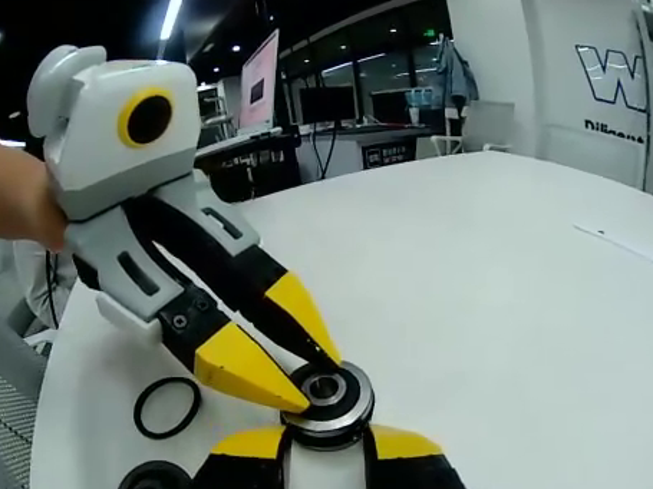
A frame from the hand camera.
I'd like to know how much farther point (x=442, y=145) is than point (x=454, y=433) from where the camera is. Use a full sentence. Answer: With point (x=454, y=433) set to zero depth, point (x=442, y=145) sits at 202.1 centimeters.
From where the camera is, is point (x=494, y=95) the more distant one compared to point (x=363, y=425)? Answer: yes
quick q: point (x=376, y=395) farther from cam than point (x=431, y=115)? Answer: no
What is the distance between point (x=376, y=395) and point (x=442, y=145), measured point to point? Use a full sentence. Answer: Measured in 3D, the distance from point (x=376, y=395) to point (x=442, y=145) is 232.8 centimeters.
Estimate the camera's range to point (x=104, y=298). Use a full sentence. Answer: Along the camera's viewing axis, point (x=104, y=298) is 9.6 centimeters out.
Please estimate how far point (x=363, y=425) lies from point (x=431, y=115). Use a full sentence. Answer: In the real scene, point (x=363, y=425) and point (x=431, y=115) are separated by 258.0 centimeters, point to point.
